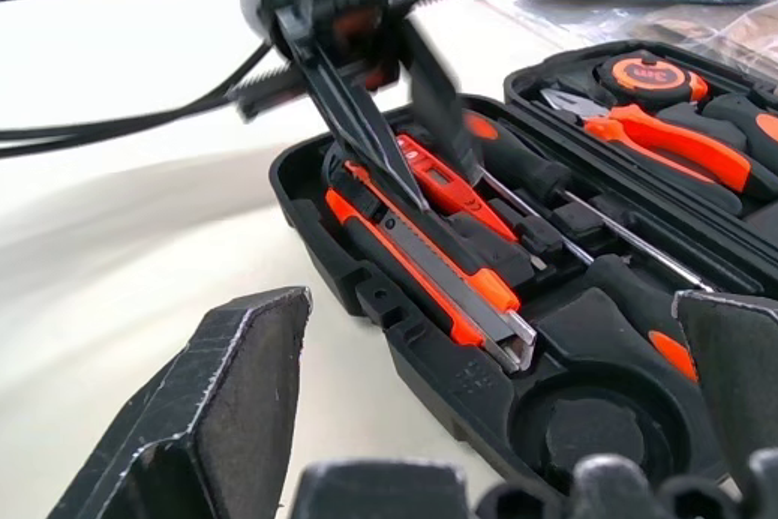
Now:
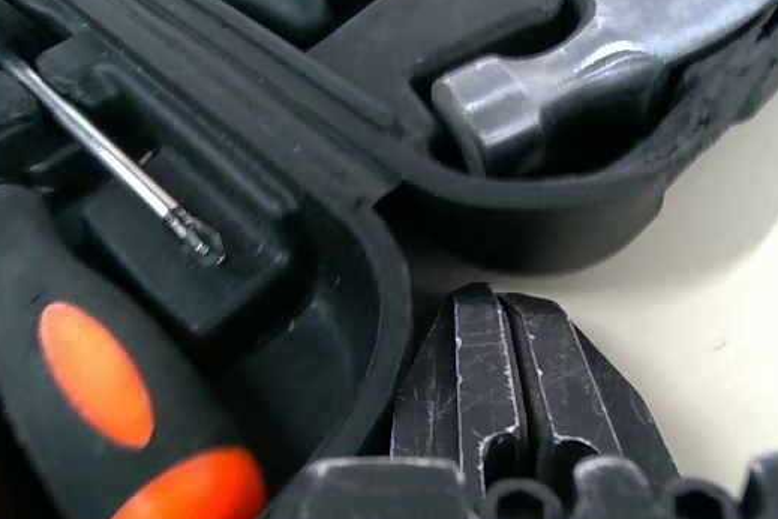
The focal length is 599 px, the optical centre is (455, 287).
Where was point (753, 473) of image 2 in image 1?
on the gripper
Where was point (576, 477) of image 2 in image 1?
on the gripper
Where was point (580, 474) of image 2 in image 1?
on the gripper
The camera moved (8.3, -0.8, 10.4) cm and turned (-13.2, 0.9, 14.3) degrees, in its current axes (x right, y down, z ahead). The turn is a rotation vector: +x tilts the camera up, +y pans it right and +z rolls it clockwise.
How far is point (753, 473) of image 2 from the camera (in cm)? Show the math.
Match in image 1: it moves with the camera, so can't triangulate
Depth ≈ 5.2 cm
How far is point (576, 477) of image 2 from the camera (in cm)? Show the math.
Match in image 1: it moves with the camera, so can't triangulate
Depth ≈ 5.3 cm
